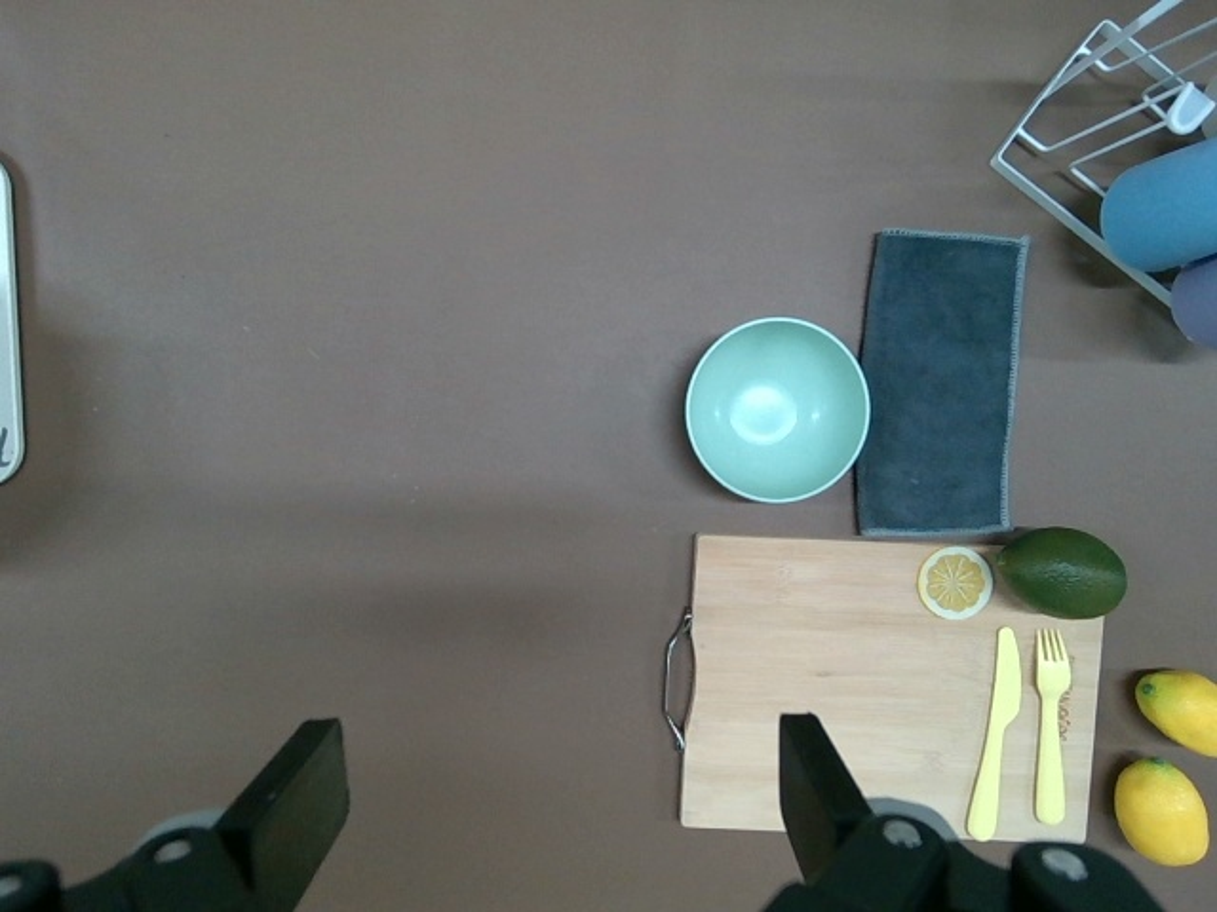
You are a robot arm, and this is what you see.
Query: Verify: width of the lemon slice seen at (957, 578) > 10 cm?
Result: no
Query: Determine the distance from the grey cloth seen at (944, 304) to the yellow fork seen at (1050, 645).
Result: Close to 28.3 cm.
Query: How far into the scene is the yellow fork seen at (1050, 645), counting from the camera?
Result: The depth is 57.9 cm.
